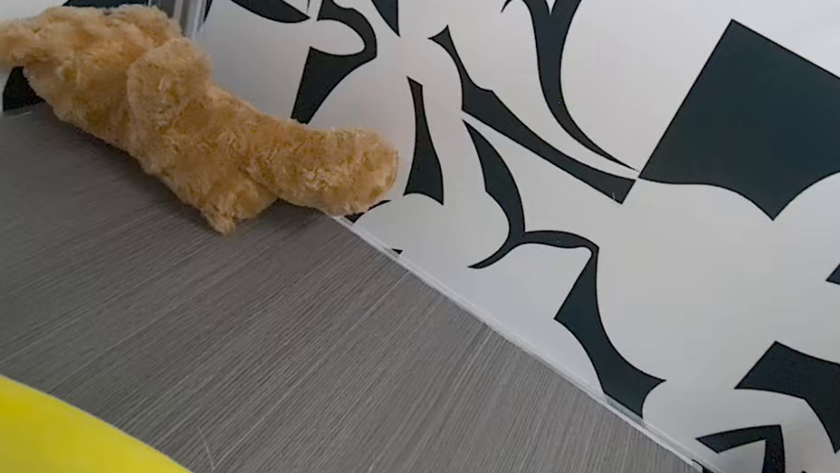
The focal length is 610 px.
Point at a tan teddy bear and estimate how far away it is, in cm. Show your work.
Location: (115, 70)
Edge pixels: (12, 21), (351, 212)
Span in the image = √((351 - 12)² + (212 - 21)²) = 389 px
Real span ≈ 29.7 cm
Distance = focal length × real span / span in the image = 610 × 29.7 / 389 = 46.6 cm
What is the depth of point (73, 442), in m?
0.296
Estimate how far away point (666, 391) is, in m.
0.576
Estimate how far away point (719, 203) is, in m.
0.503
